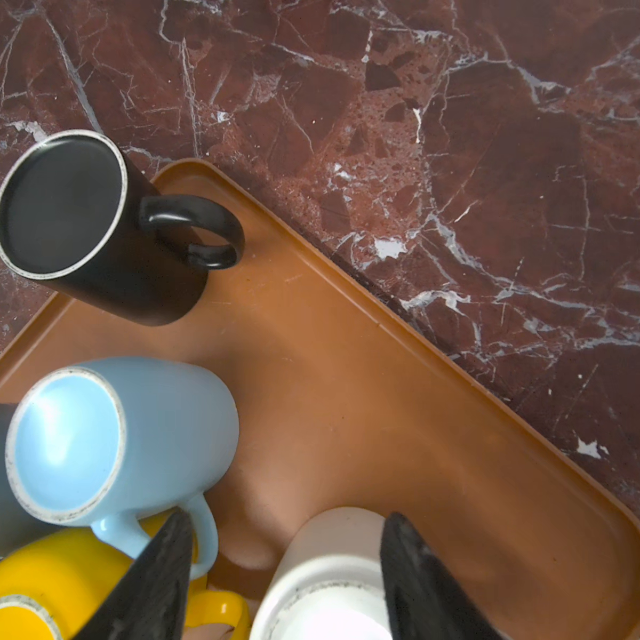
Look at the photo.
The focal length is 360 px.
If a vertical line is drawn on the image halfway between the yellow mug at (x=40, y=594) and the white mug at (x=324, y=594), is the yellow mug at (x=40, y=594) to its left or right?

Left.

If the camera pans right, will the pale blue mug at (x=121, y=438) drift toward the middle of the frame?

No.

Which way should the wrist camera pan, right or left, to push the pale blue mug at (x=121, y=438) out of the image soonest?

Right.

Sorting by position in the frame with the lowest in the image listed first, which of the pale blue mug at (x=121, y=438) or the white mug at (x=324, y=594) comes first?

The white mug.

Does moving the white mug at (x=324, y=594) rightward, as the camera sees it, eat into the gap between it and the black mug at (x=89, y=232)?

No.

